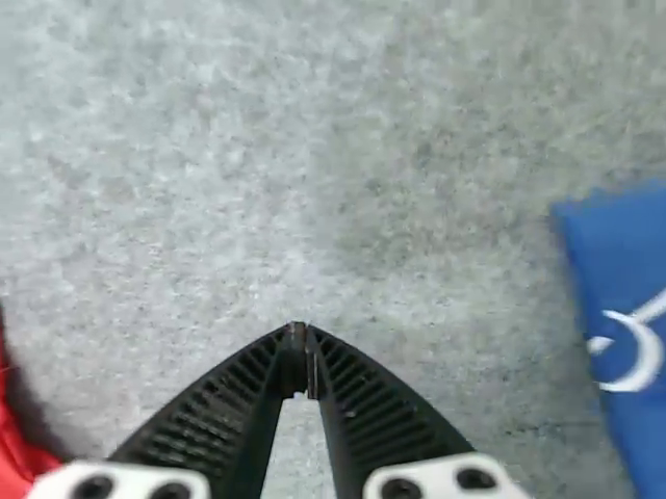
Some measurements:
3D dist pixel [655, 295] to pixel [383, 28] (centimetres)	11
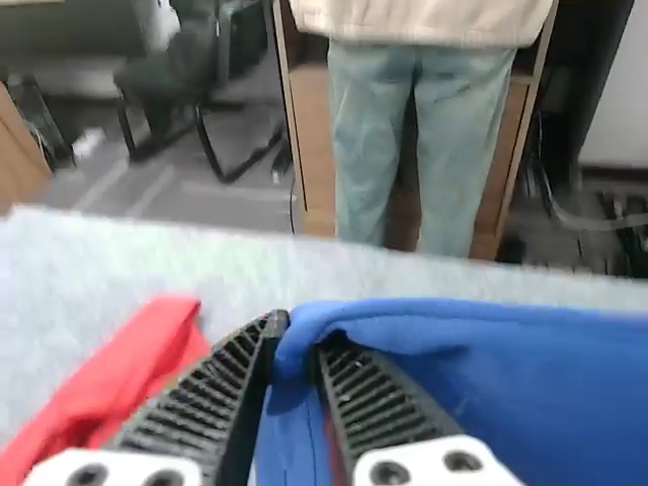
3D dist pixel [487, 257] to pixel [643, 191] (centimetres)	62
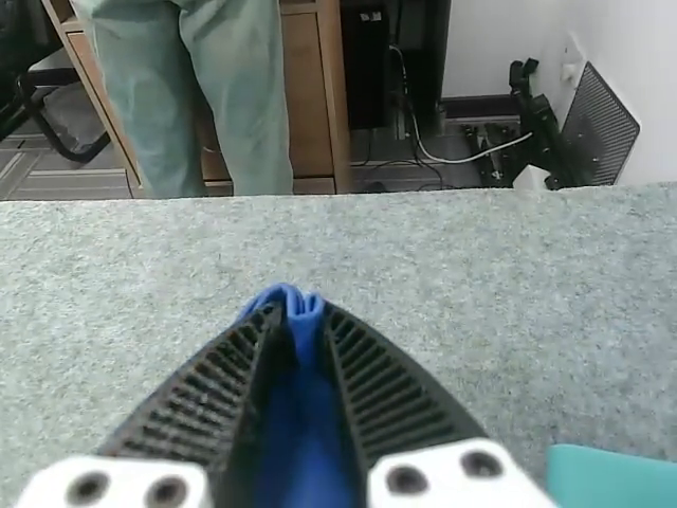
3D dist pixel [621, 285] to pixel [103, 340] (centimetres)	29
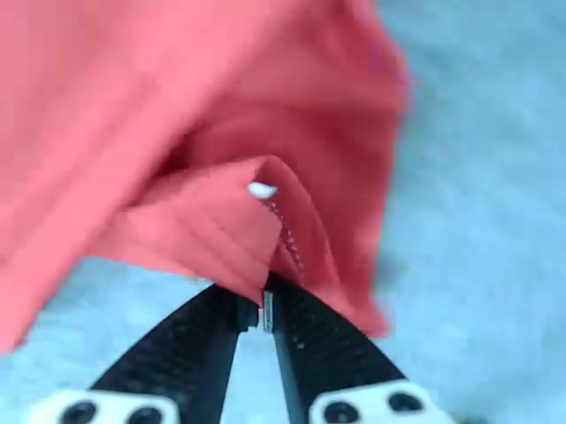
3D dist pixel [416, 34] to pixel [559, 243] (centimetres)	11
